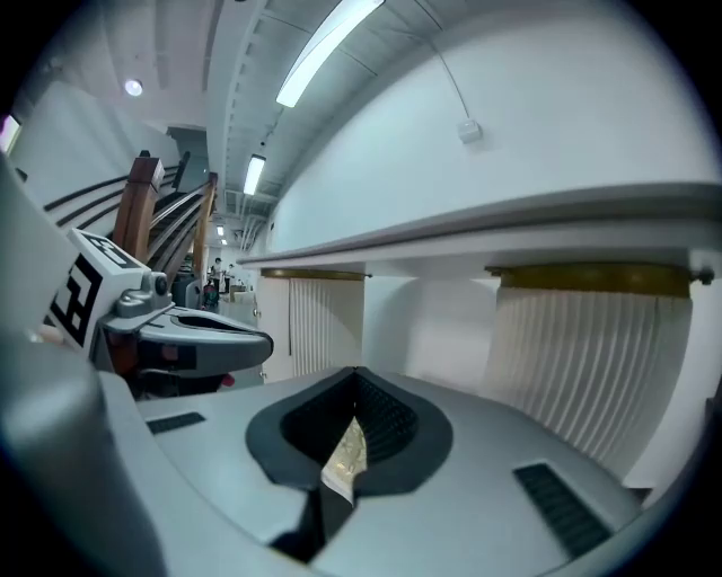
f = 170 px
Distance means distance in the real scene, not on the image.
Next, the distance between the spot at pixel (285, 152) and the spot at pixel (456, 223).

approx 3.014 meters

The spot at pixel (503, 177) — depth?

It's 0.414 meters away.

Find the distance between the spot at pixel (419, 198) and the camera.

Looks like 0.687 meters.

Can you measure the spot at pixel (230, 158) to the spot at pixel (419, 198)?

About 3.114 meters.

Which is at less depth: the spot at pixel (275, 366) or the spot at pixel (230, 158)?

The spot at pixel (275, 366) is in front.

